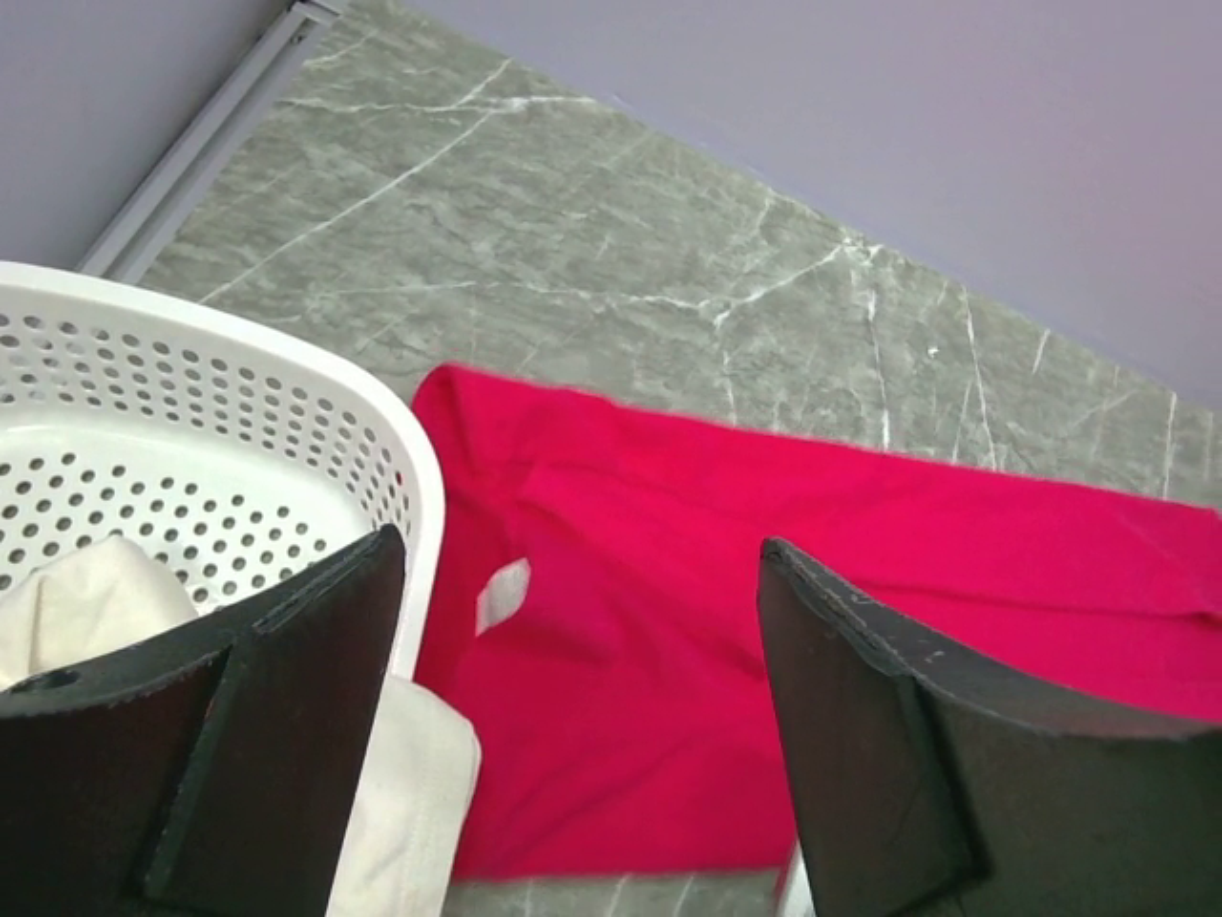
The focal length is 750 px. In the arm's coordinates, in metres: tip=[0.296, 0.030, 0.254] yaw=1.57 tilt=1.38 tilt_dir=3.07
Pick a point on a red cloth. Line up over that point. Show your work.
Red cloth: pixel (617, 702)
Going straight down, the gripper lands at: (417, 724)
Error right in the picture ~ 0.099 m
Error up in the picture ~ 0.017 m
Picture right, in the arm's axes = (cos(yaw), sin(yaw)) = (cos(1.57), sin(1.57)) = (0.001, 1.000)
Picture up, in the arm's axes = (-sin(yaw), cos(yaw)) = (-1.000, 0.001)
Move = error right * picture right + error up * picture up = 0.099 * (0.001, 1.000) + 0.017 * (-1.000, 0.001) = (-0.017, 0.099) m
Goal = tip + move = (0.296, 0.030) + (-0.017, 0.099) = (0.279, 0.129) m
Length of the move = sqrt((-0.017)**2 + 0.099**2) = 0.100 m
Lined up before the move (within 0.02 m)? 0.100 >= 0.02, so no
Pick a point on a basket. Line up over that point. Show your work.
Basket: pixel (172, 425)
Going straight down, the gripper lands at: (417, 724)
Error right in the picture ~ -0.133 m
Error up in the picture ~ 0.124 m
Picture right, in the arm's axes = (cos(yaw), sin(yaw)) = (cos(1.57), sin(1.57)) = (0.001, 1.000)
Picture up, in the arm's axes = (-sin(yaw), cos(yaw)) = (-1.000, 0.001)
Move = error right * picture right + error up * picture up = -0.133 * (0.001, 1.000) + 0.124 * (-1.000, 0.001) = (-0.124, -0.133) m
Goal = tip + move = (0.296, 0.030) + (-0.124, -0.133) = (0.172, -0.103) m
Length of the move = sqrt((-0.124)**2 + (-0.133)**2) = 0.182 m
Lined up before the move (within 0.02 m)? 0.182 >= 0.02, so no
